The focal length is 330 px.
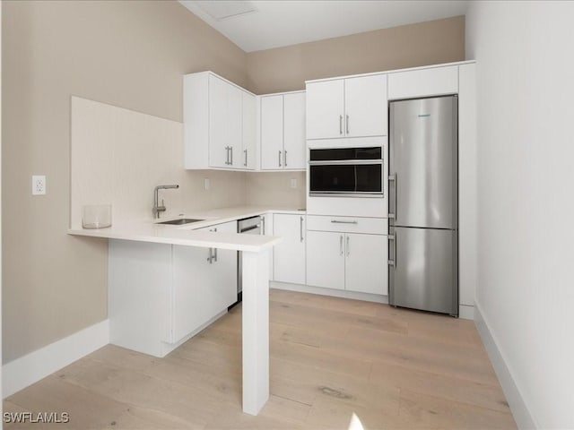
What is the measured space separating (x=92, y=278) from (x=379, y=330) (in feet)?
7.26

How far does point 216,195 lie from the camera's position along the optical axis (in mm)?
3746

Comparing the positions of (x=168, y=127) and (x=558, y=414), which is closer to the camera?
(x=558, y=414)

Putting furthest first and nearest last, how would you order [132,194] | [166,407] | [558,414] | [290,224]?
[290,224]
[132,194]
[166,407]
[558,414]

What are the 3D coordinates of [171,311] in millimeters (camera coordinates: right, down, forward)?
(-771, 645, 2174)

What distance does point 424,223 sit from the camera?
2.96 metres

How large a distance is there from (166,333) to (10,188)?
4.10ft

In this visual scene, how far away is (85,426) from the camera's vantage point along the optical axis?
1587mm

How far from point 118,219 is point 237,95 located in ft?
5.97

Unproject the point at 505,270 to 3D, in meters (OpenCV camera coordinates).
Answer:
(1.27, 0.33, 1.89)

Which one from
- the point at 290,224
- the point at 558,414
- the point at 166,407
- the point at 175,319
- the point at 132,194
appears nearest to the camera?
the point at 558,414

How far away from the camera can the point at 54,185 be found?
2037 millimetres

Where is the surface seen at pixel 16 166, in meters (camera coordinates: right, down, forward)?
(-1.52, -0.28, 1.83)

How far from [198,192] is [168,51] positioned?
1339 mm

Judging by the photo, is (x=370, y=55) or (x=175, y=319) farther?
(x=370, y=55)

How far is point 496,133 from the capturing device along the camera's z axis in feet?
6.91

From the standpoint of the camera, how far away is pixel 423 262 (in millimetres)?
2984

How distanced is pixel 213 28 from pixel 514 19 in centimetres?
294

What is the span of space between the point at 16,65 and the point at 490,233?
313 cm

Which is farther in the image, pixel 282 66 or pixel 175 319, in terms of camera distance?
pixel 282 66

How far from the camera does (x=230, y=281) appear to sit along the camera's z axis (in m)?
2.86

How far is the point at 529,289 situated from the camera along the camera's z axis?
1.49 metres

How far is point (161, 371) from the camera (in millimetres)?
2049
